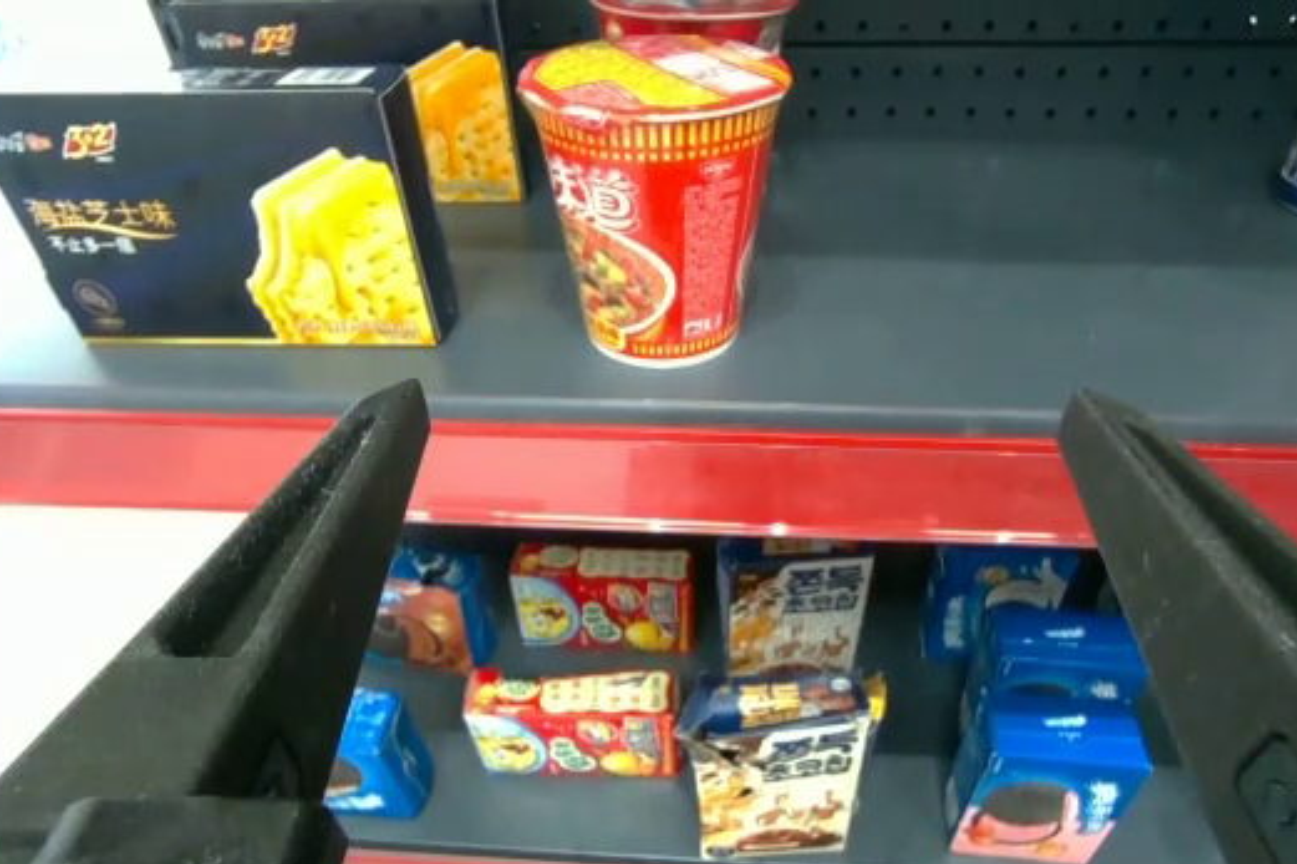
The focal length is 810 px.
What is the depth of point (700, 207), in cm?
27.6
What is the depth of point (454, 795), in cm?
60.3
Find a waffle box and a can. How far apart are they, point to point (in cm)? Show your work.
Waffle box: pixel (217, 190), depth ~ 29.7 cm
Can: pixel (655, 108), depth ~ 25.3 cm
Offset in the image plane ~ 16.4 cm
Depth offset = 29.7 - 25.3 = 4.4 cm
Straight-line distance = sqrt(offset in the image plane**2 + depth offset**2) = sqrt(16.4**2 + 4.4**2) = 17.0 cm
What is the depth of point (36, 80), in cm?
28.7
